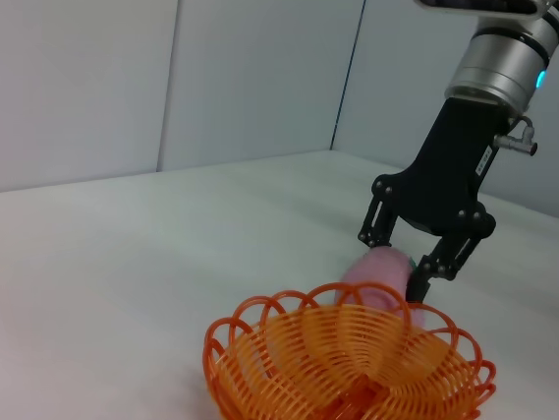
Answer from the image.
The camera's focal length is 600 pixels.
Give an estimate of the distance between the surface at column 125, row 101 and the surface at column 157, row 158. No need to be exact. Approximately 8 centimetres
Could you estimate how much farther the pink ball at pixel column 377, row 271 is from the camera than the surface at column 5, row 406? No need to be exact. Approximately 13 centimetres
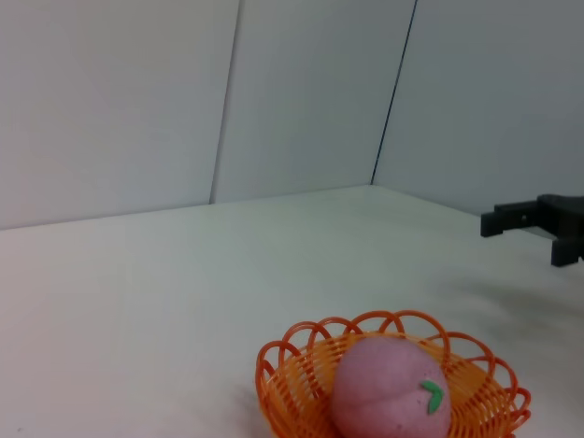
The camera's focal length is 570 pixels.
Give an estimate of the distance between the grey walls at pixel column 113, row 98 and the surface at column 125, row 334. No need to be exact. Approximately 25 centimetres
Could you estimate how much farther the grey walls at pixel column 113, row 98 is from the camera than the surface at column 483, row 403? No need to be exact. Approximately 20 centimetres
